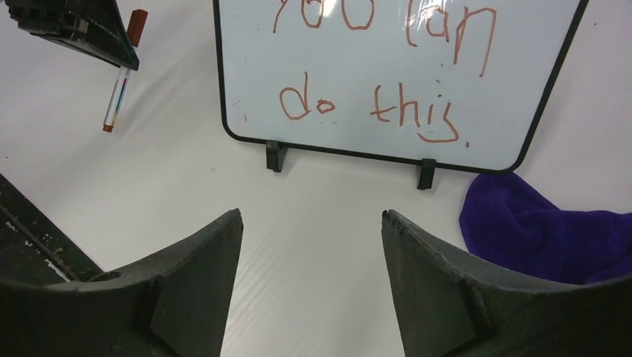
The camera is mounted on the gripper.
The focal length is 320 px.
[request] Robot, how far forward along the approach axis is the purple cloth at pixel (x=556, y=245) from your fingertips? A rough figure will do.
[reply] Approx. 5 centimetres.
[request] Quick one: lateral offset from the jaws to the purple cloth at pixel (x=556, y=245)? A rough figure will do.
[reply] Should be 21 centimetres right.
